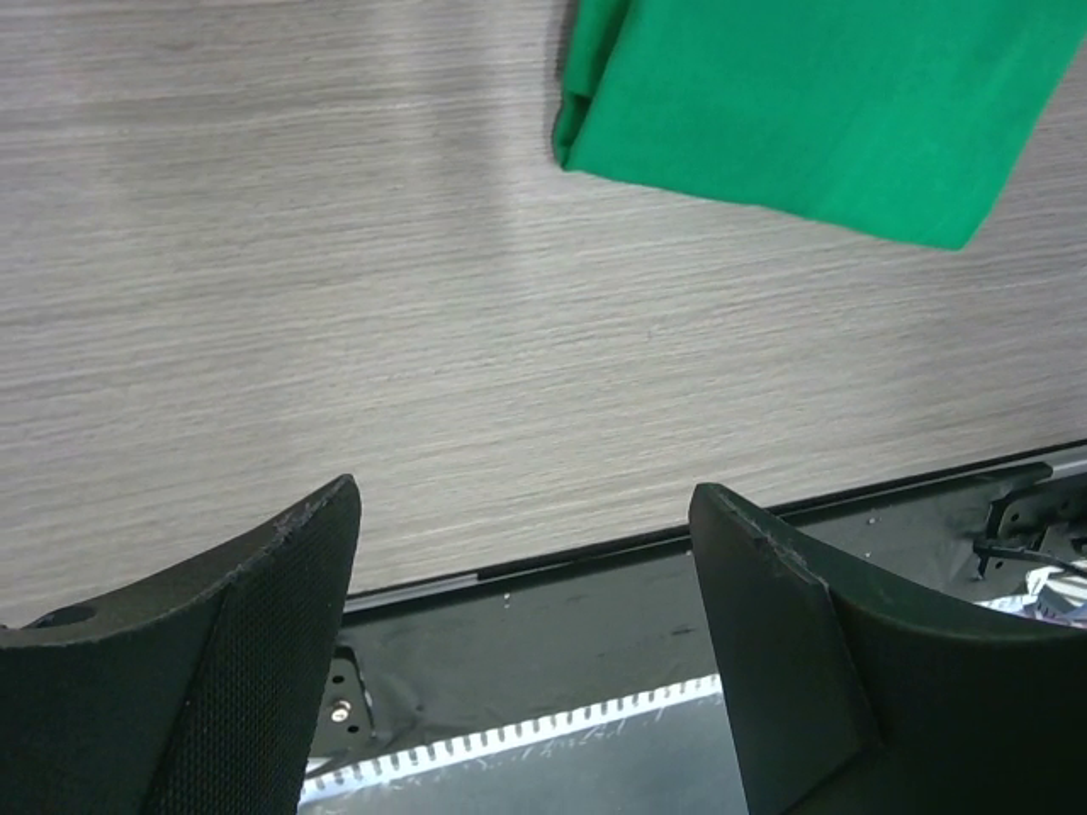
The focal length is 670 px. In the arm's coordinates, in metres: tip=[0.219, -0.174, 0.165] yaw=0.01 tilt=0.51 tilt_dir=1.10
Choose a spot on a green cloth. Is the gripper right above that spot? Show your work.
Green cloth: at (877, 118)
Spot straight below the gripper: (444, 308)
Offset right in the picture ≈ 0.190 m
Offset up in the picture ≈ 0.076 m
Picture right, in the arm's axes = (cos(yaw), sin(yaw)) = (cos(0.01), sin(0.01)) = (1.000, 0.010)
Picture up, in the arm's axes = (-sin(yaw), cos(yaw)) = (-0.010, 1.000)
Move = offset right × picture right + offset up × picture up = 0.190 × (1.000, 0.010) + 0.076 × (-0.010, 1.000) = (0.189, 0.078) m
Goal = tip + move = (0.219, -0.174) + (0.189, 0.078) = (0.408, -0.096) m
Length of the move = √(0.189² + 0.078²) = 0.204 m
Lined up (within 0.02 m)? 0.204 ≥ 0.02, so no
